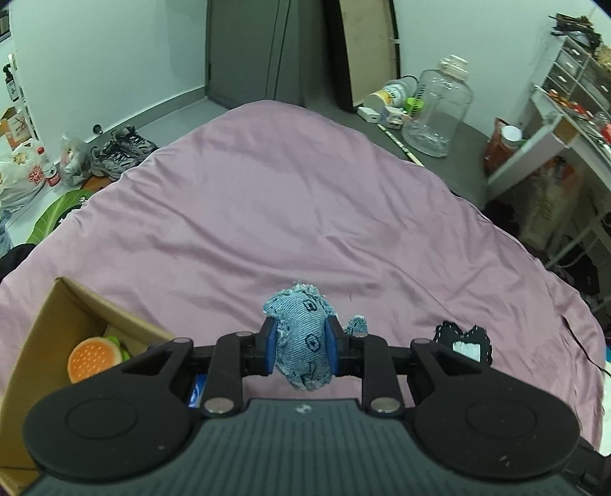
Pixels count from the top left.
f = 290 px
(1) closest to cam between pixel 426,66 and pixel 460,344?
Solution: pixel 460,344
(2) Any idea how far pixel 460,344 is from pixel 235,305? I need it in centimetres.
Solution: 20.4 cm
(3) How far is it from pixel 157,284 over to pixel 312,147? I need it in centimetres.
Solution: 29.0 cm
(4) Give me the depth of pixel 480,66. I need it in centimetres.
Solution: 56.0 cm
